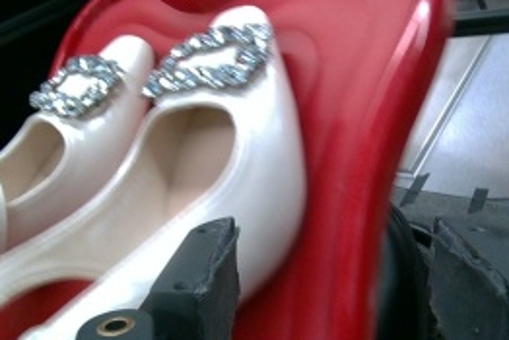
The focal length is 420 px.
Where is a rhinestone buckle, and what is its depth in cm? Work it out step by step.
Location: (70, 105)
Edge pixels: (52, 111), (110, 60)
Span in pixels = √((110 - 52)² + (111 - 60)²) = 77 px
Actual span ≈ 4.0 cm
Depth = focal length × actual span / span in pixels = 420 × 4.0 / 77 = 21.8 cm
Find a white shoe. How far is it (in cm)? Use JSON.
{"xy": [39, 168], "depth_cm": 26.1}
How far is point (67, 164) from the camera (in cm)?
20.7
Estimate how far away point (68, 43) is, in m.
0.318
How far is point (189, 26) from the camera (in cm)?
25.9
